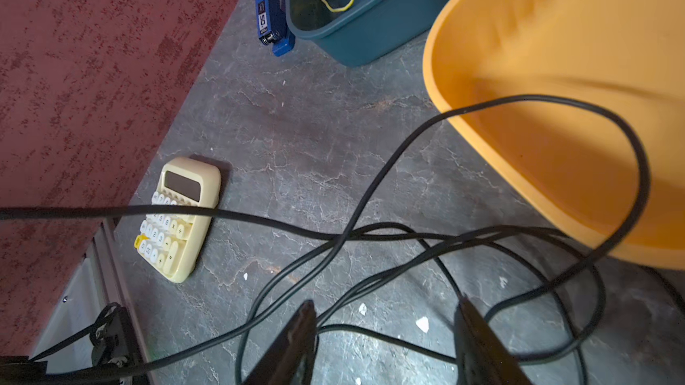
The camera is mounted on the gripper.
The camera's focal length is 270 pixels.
<question>Find which of the cream calculator at (169, 241) and the yellow tray at (626, 18) is closer to the robot's fingertips. Tell me briefly.</question>
<answer>Closer one's the yellow tray.</answer>
